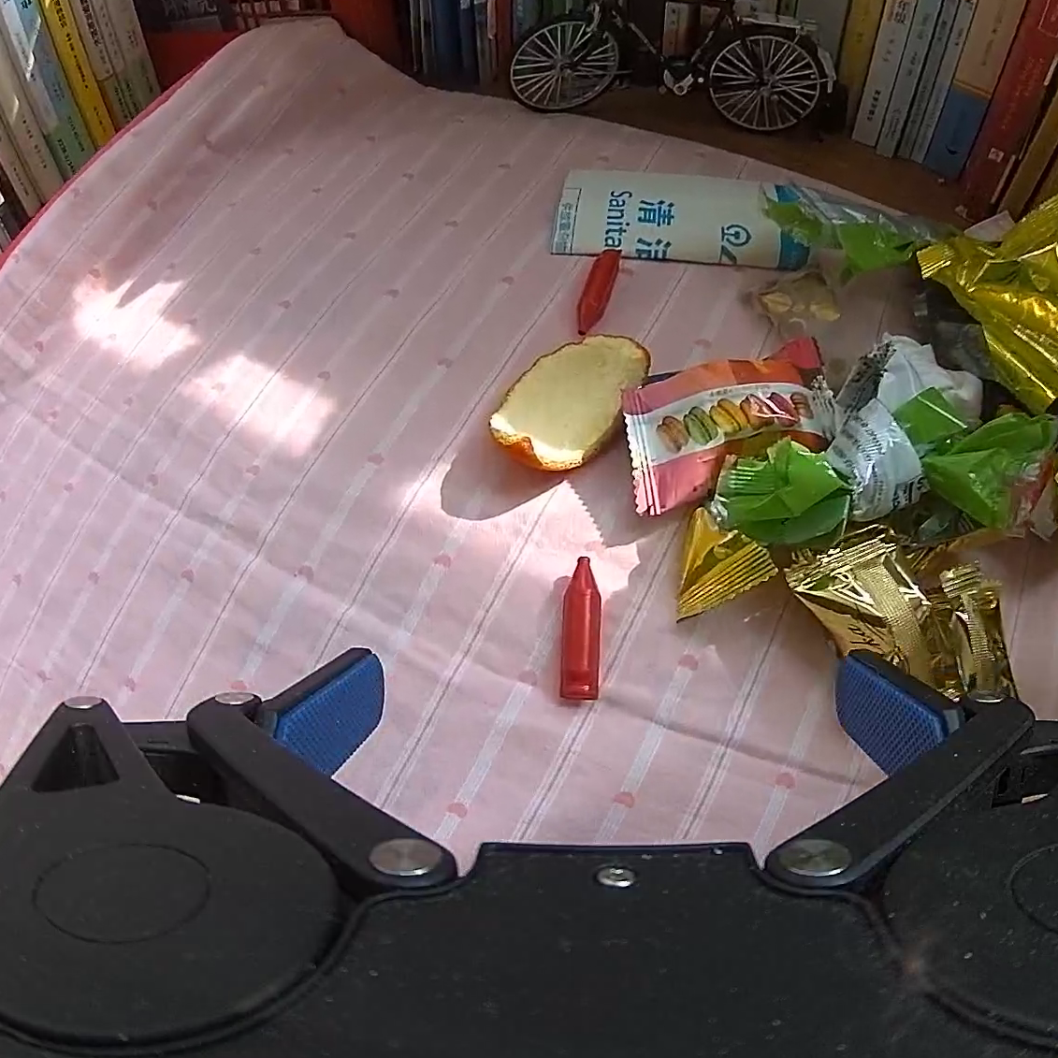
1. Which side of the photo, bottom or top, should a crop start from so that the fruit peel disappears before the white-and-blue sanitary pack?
bottom
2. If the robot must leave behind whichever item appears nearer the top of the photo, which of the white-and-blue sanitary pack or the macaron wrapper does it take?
the macaron wrapper
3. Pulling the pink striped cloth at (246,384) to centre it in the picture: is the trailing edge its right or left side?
left
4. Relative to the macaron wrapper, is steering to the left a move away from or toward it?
away from
